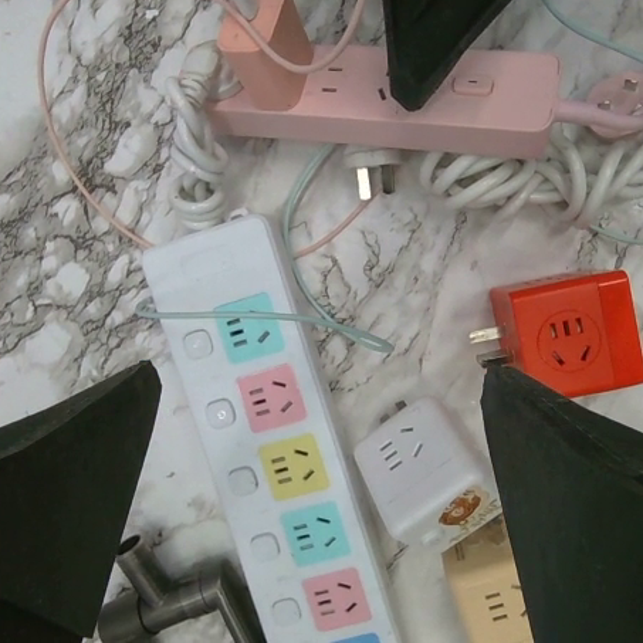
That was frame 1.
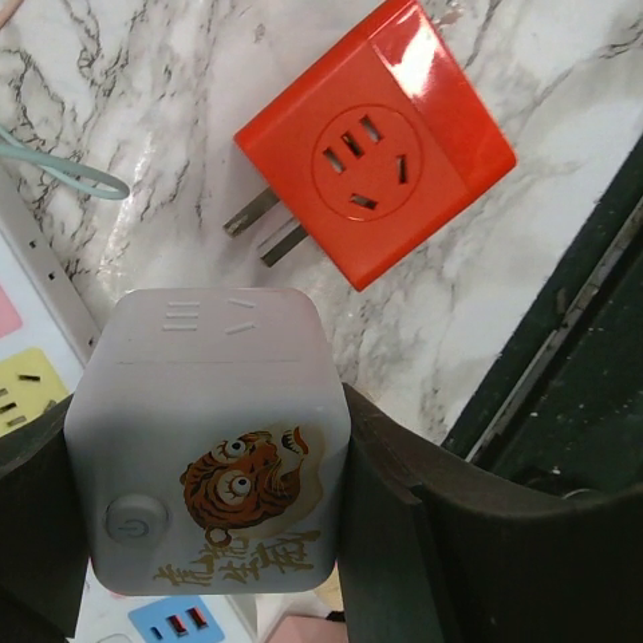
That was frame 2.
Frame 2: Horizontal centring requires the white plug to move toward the right.
